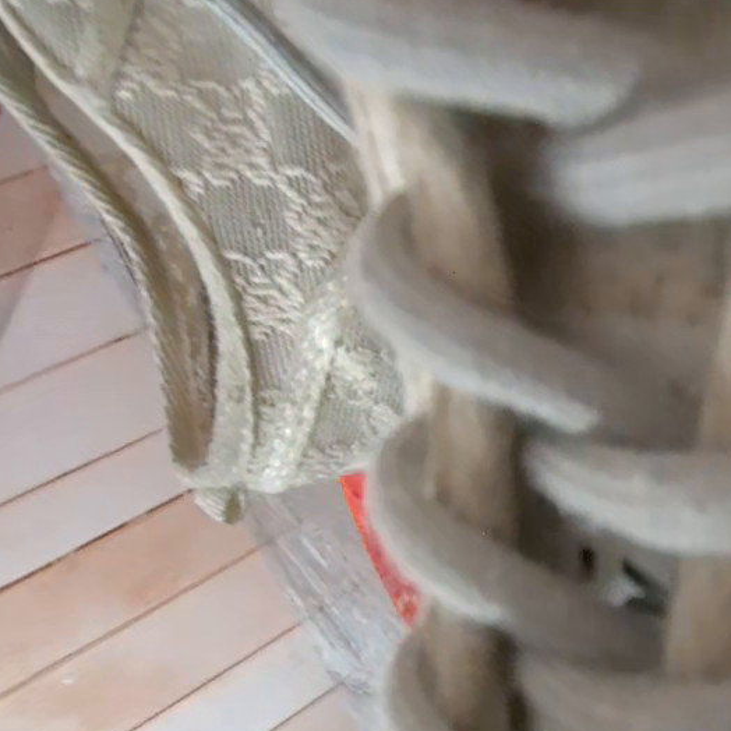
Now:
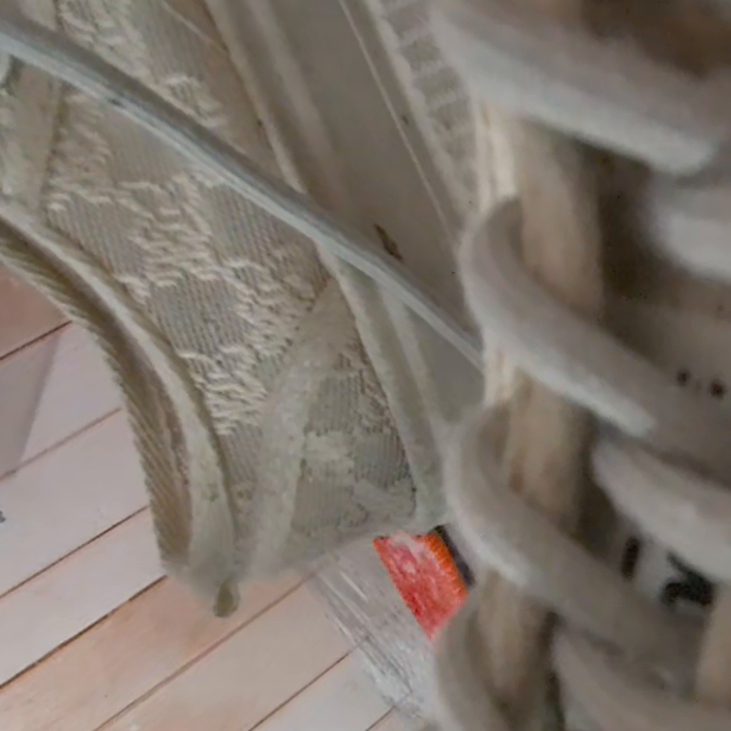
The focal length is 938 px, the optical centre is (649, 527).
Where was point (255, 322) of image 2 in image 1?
[302, 232]
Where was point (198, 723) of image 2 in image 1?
[135, 681]
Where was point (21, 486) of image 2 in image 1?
out of view
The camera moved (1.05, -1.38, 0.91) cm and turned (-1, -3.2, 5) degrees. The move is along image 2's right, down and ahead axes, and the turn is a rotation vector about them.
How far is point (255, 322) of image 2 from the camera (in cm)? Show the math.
Same point in image 1: (302, 232)
Lens distortion: small, but non-square pixels can throw off triangulation
Depth ≈ 16.1 cm
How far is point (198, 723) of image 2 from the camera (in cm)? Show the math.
Same point in image 1: (135, 681)
Lens distortion: small, but non-square pixels can throw off triangulation
Depth ≈ 78.3 cm
